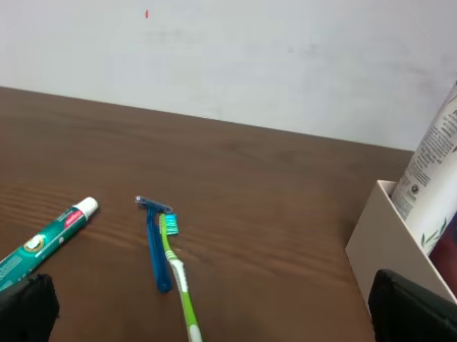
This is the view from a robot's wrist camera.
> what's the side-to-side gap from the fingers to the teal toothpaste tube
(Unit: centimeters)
15.8 cm to the left
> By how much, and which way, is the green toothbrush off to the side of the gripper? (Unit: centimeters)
4.0 cm to the left
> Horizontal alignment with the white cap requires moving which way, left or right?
left
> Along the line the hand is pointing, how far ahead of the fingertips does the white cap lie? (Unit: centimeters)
about 22.5 cm
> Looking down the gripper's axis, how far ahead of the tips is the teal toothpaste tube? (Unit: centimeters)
about 14.8 cm
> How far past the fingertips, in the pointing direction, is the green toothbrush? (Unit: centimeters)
about 22.2 cm
